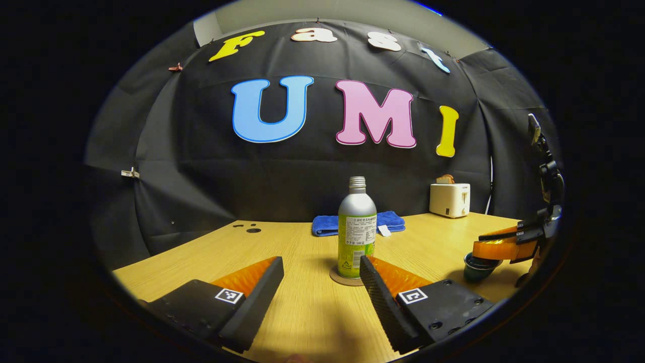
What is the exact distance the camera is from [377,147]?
1.572ft

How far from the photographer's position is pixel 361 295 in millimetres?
157

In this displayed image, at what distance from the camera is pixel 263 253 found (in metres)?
0.293

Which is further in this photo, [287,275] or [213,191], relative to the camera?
[213,191]

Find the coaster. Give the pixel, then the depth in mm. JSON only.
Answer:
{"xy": [345, 281], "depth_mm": 192}

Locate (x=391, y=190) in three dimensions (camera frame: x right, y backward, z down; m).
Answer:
(0.240, -0.516, 0.026)

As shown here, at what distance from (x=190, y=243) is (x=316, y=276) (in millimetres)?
333

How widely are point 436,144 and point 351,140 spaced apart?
365 millimetres

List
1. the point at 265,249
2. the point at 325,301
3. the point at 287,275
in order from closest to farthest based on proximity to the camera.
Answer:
the point at 325,301, the point at 287,275, the point at 265,249

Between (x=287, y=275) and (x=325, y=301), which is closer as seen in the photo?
(x=325, y=301)

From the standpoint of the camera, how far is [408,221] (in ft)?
1.563

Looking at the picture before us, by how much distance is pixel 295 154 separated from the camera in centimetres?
46.4

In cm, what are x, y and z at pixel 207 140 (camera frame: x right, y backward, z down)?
(-37.9, -41.9, -16.3)

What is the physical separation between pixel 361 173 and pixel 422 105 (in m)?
0.410

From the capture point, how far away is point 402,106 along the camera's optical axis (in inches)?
17.80

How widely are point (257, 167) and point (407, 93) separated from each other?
0.609 meters

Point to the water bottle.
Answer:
(357,230)

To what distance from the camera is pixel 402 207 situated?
0.535 meters

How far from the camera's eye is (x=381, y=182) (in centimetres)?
50.5
